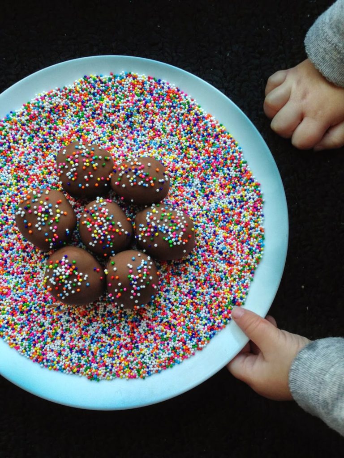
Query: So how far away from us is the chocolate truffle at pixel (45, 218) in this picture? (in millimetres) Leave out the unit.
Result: 336
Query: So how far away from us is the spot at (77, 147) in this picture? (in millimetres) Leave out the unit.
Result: 344
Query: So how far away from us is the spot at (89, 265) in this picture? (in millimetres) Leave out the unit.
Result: 338
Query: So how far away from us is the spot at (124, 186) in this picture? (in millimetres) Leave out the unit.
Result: 342
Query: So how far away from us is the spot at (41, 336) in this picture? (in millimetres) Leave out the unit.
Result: 356
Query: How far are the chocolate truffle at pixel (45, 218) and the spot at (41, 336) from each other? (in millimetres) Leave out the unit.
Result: 69
